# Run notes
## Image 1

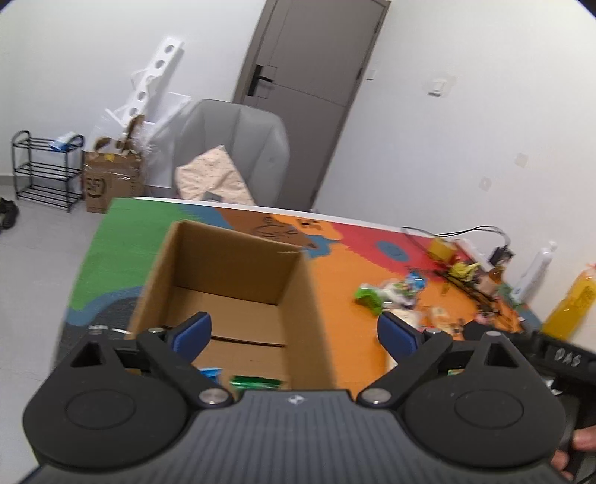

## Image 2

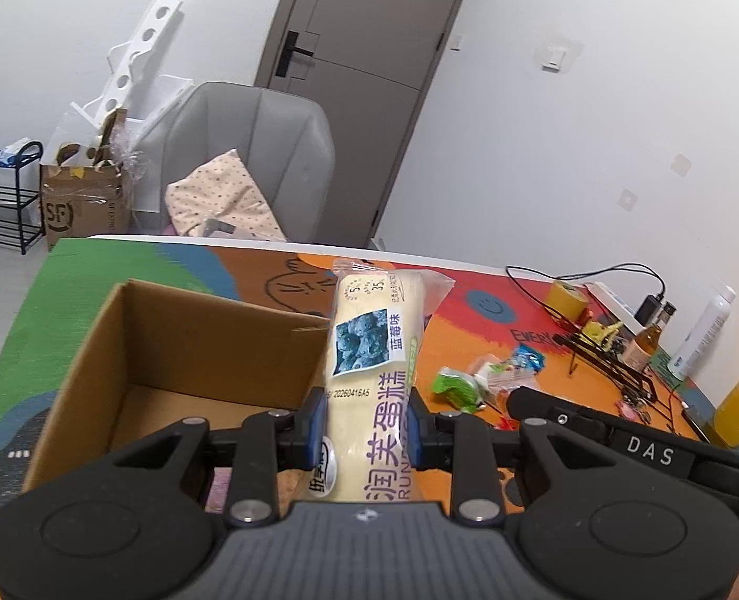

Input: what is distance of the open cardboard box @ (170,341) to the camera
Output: 25.7cm or so.
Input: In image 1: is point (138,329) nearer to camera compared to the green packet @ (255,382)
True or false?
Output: true
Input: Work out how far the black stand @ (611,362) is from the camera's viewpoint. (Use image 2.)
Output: The depth is 58.6cm.
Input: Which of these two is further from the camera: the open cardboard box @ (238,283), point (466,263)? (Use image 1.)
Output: Point (466,263), I'd say.
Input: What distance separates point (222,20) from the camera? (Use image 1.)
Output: 133.3cm or so.
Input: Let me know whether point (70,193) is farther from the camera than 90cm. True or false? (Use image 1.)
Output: true
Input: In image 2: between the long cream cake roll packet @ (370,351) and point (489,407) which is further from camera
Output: Point (489,407) is farther.
